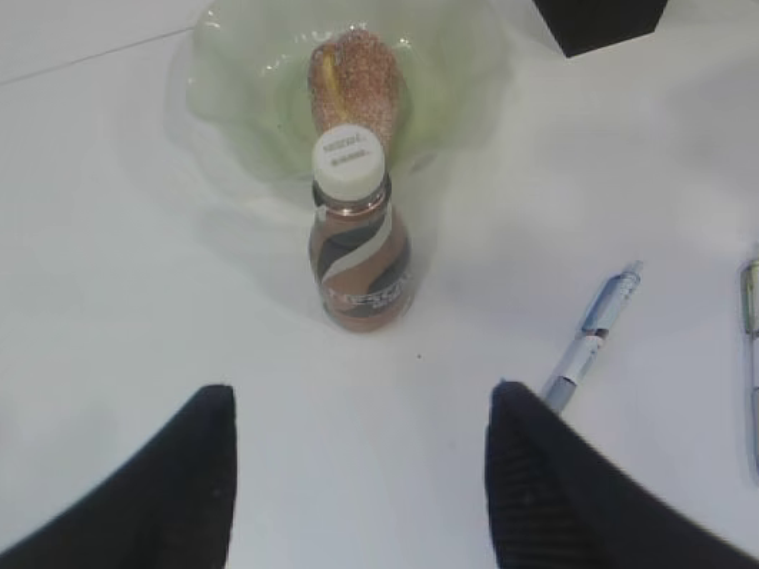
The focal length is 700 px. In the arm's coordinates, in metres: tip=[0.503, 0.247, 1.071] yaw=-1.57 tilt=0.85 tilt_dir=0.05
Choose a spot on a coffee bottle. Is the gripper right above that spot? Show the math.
Coffee bottle: at (360, 242)
Spot straight below the gripper: (383, 558)
Error right in the picture ≈ -0.008 m
Error up in the picture ≈ 0.135 m
Picture right, in the arm's axes = (cos(yaw), sin(yaw)) = (cos(-1.57), sin(-1.57)) = (0.001, -1.000)
Picture up, in the arm's axes = (-sin(yaw), cos(yaw)) = (1.000, 0.001)
Move = error right * picture right + error up * picture up = -0.008 * (0.001, -1.000) + 0.135 * (1.000, 0.001) = (0.135, 0.008) m
Goal = tip + move = (0.503, 0.247) + (0.135, 0.008) = (0.638, 0.255) m
Distance to move = sqrt(0.135^2 + 0.008^2) = 0.135 m
Lined up (within 0.02 m)? 0.135 >= 0.02, so no
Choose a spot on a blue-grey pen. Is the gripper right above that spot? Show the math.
Blue-grey pen: at (756, 275)
Spot straight below the gripper: (383, 558)
Error right in the picture ≈ 0.231 m
Error up in the picture ≈ 0.160 m
Picture right, in the arm's axes = (cos(yaw), sin(yaw)) = (cos(-1.57), sin(-1.57)) = (0.001, -1.000)
Picture up, in the arm's axes = (-sin(yaw), cos(yaw)) = (1.000, 0.001)
Move = error right * picture right + error up * picture up = 0.231 * (0.001, -1.000) + 0.160 * (1.000, 0.001) = (0.160, -0.231) m
Goal = tip + move = (0.503, 0.247) + (0.160, -0.231) = (0.663, 0.016) m
Distance to move = sqrt(0.160^2 + (-0.231)^2) = 0.281 m
Lined up (within 0.02 m)? 0.281 >= 0.02, so no
